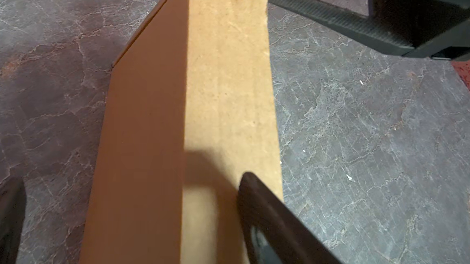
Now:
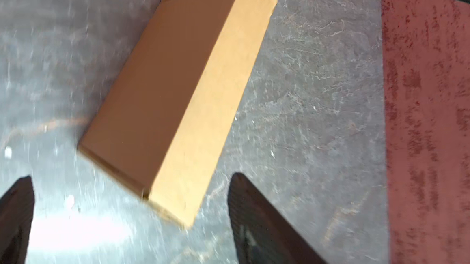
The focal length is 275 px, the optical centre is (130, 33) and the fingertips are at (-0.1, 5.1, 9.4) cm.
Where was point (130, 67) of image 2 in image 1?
[99, 186]
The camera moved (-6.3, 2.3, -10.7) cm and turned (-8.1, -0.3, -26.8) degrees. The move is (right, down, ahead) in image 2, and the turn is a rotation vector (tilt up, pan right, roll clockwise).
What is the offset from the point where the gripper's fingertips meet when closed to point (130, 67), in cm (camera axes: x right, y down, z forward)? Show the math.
In image 1: (99, 186)
Lens distortion: small
Corrected for the turn = (99, 186) rotated by (8.1, 0.3, 26.8) degrees = (49, 112)
Shift in x = 49 - 130 = -81 px
Pixels from centre = 49 - 130 = -81 px
Depth = (focal length * move right - pixels from centre * move ahead) / shift = (275 * (-6.3) - (-81) * (-10.7)) / (-81) = (-1732.5 - 866.7) / (-81) = -2599.2 / (-81) = 32.1 cm
Right of the camera ~ 0.0 cm
Down from the camera ~ 3.7 cm
Offset = (right, down, depth) - fingertips = (0.0, 3.7, 32.1) - (-0.1, 5.1, 9.4) = (0.1, -1.4, 22.7) cm
Between the fingers? no
